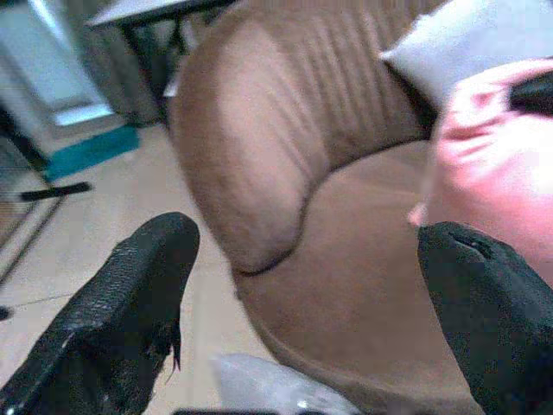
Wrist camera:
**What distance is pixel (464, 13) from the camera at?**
around 59.0 centimetres

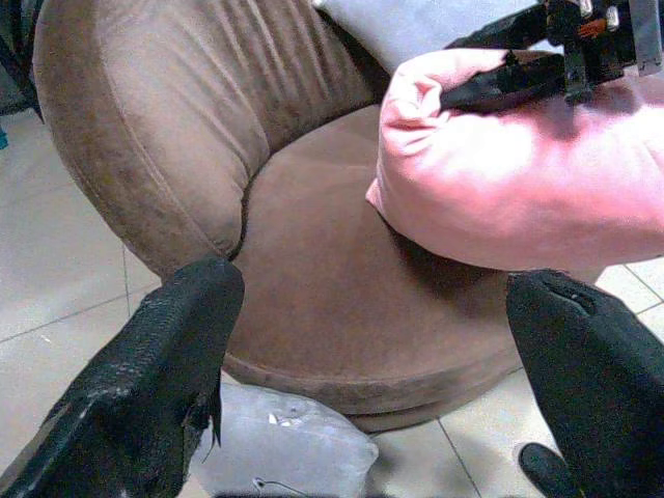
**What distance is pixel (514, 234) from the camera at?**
around 31.7 centimetres

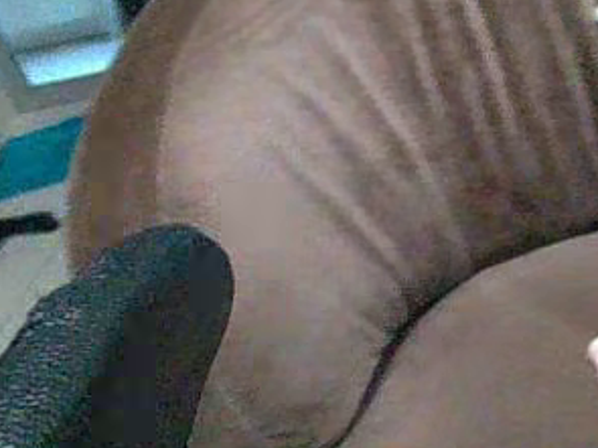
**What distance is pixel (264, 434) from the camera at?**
around 59.5 centimetres

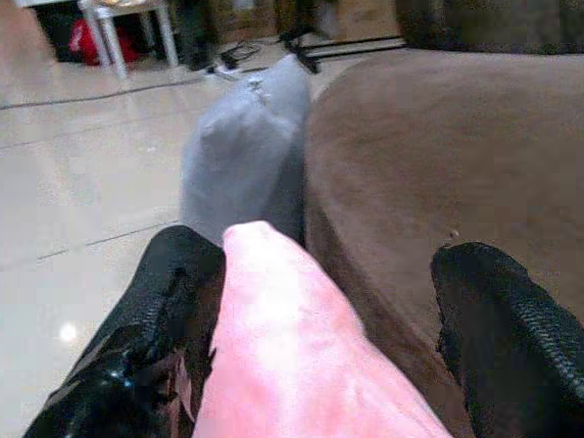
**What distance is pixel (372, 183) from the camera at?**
around 28.2 centimetres

